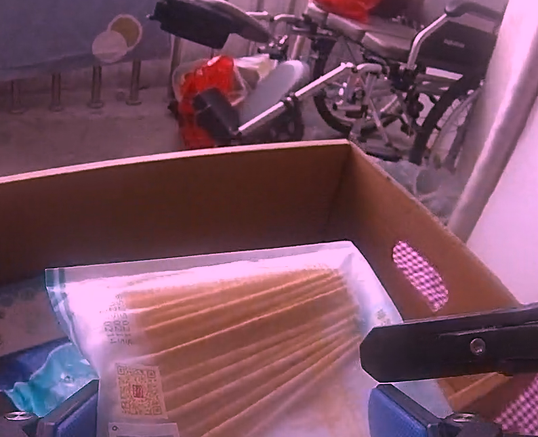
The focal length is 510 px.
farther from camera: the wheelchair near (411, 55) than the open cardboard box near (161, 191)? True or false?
true

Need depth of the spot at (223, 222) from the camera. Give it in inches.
18.0

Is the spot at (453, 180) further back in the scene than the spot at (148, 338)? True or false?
true

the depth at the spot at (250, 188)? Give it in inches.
17.8

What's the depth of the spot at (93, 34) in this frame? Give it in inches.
59.0

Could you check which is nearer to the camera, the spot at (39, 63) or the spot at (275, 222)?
spot at (275, 222)

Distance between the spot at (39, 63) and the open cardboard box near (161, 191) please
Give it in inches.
52.4

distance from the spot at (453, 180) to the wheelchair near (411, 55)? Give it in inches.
14.2

